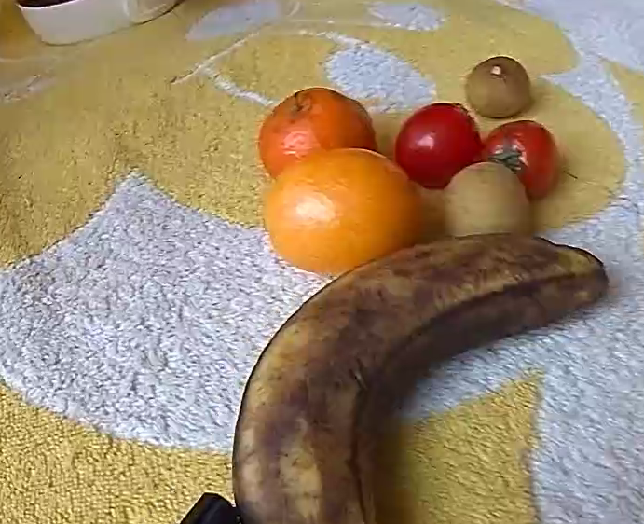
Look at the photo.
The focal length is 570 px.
Q: Work out how far the banana near (372, 370) is from the camera's viewpoint.
A: Around 123 mm
Q: Depth difference? the spot at (296, 68) vs. the spot at (398, 145).
A: Around 67 mm
Q: What depth does the camera see the spot at (405, 350) at?
A: Around 128 mm
